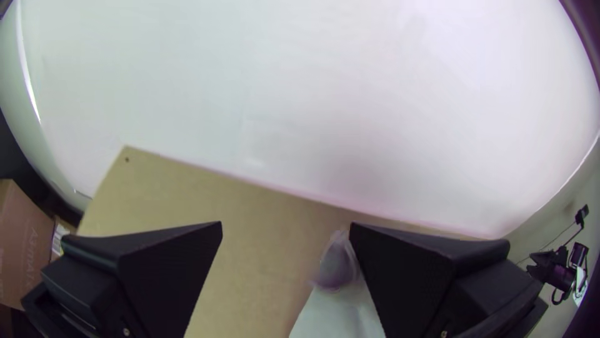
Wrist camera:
closer to viewer pixel (271, 140) vs pixel (250, 78): Pixel (250, 78)
3D dist pixel (145, 219) to pixel (250, 78): 23.4 cm
point-to-point distance pixel (375, 261)–pixel (224, 76): 23.0 cm
pixel (145, 219) depth beyond pixel (375, 261): 17.2 cm
